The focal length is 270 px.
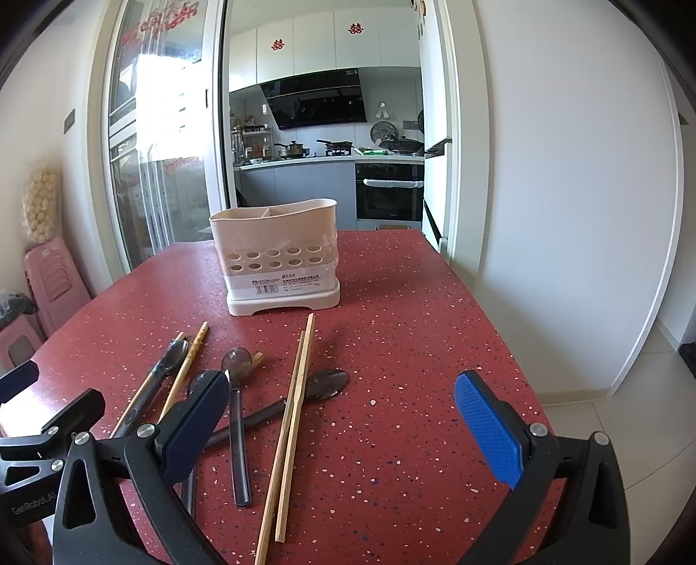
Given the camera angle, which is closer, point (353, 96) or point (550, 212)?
point (550, 212)

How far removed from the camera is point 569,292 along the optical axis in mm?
503

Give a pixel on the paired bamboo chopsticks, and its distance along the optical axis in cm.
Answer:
(291, 417), 18.9 cm

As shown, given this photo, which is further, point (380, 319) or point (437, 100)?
point (437, 100)

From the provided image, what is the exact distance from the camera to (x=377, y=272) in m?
0.440

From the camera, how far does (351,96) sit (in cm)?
186.3

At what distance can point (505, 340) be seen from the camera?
62.9 cm

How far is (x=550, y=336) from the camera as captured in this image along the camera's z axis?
0.583 m

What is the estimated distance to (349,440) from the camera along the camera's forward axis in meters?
0.177

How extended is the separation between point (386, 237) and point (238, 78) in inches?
93.90

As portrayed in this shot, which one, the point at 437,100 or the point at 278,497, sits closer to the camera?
the point at 278,497

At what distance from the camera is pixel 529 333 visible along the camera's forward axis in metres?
0.597

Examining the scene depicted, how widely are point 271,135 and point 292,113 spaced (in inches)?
12.76

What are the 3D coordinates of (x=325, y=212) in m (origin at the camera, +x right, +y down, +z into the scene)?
(-0.017, -0.095, 0.291)

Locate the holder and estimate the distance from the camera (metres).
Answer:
(274, 256), 0.306 metres

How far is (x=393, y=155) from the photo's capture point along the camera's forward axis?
1743 mm

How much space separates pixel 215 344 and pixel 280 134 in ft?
8.558

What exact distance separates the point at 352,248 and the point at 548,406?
2.949ft

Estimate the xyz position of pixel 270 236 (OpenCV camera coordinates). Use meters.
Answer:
(-0.080, -0.069, 0.291)
